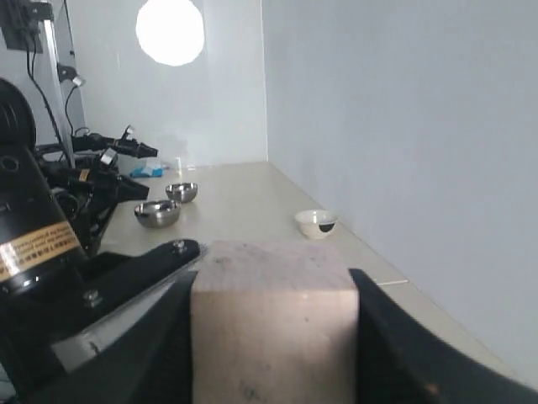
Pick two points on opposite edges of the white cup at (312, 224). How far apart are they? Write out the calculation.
Actual span ≈ 10.6 cm
Endpoints: (298, 224), (335, 224)
Apparent span = 335 - 298 = 37 px
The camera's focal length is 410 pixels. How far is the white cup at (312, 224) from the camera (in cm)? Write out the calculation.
Distance from the camera = focal length × actual span / apparent span = 410 × 10.6 / 37 = 117.5 cm
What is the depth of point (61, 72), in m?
1.256
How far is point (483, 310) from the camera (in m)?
0.683
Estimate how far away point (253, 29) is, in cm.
200.4
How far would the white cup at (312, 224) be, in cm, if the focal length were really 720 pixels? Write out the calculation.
Distance from the camera = focal length × actual span / apparent span = 720 × 10.6 / 37 = 206.3 cm
